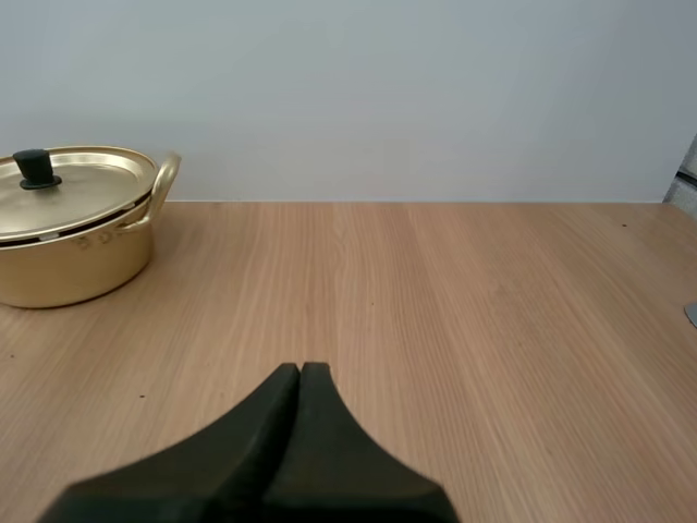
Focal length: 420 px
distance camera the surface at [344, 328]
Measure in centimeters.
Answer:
31.9 centimeters.
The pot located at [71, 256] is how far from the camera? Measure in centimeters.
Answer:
30.2 centimeters.
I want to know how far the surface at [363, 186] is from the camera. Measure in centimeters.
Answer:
48.4 centimeters.
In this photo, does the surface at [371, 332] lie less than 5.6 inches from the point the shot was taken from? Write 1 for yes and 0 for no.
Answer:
0
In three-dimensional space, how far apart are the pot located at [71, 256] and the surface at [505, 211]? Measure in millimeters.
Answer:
425 millimeters.
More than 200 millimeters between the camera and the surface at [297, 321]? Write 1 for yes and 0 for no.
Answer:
1
